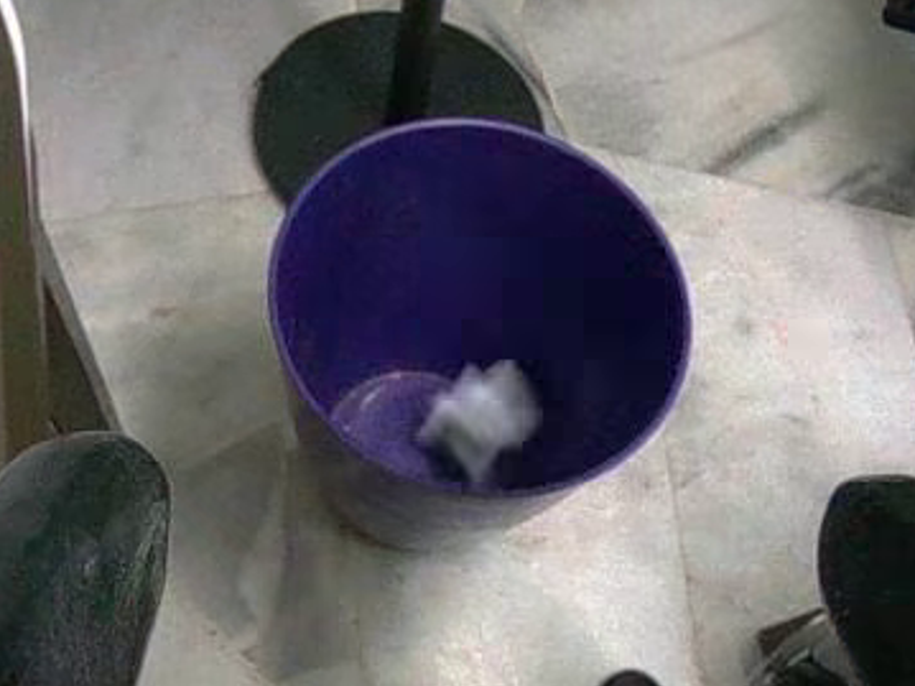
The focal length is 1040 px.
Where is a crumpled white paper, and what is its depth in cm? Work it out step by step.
Location: (477, 416)
Endpoints: (451, 455), (522, 374)
Apparent span = sqrt((522 - 451)^2 + (455 - 374)^2) = 108 px
Physical span ≈ 8.9 cm
Distance from the camera = focal length * physical span / apparent span = 1040 * 8.9 / 108 = 85.7 cm
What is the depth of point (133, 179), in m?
0.926
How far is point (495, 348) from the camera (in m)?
0.852
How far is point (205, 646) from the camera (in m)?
0.801
